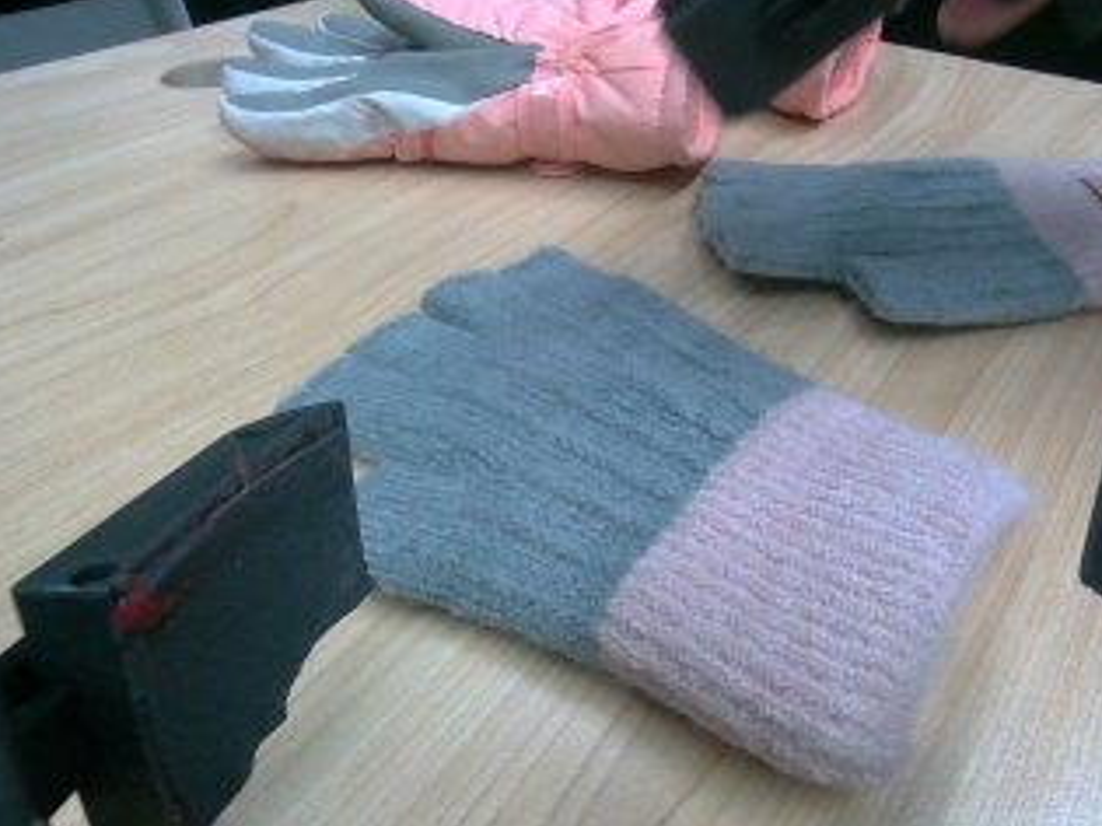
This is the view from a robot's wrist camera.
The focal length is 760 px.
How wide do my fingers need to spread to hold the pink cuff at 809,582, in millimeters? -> 51
